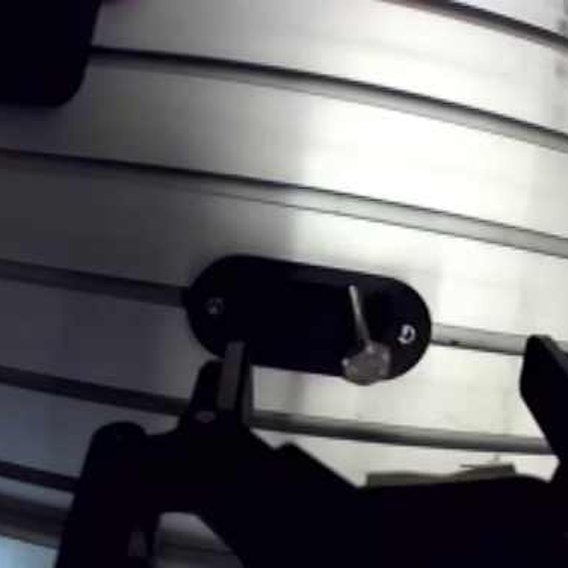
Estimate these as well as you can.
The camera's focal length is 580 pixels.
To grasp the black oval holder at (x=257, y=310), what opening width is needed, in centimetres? 4.4 centimetres
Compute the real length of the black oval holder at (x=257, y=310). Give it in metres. 0.108 metres
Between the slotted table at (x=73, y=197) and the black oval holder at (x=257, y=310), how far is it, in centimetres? 9.5 centimetres
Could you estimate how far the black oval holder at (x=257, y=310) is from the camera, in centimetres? 23.6 centimetres
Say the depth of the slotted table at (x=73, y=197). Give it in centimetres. 23.8 centimetres
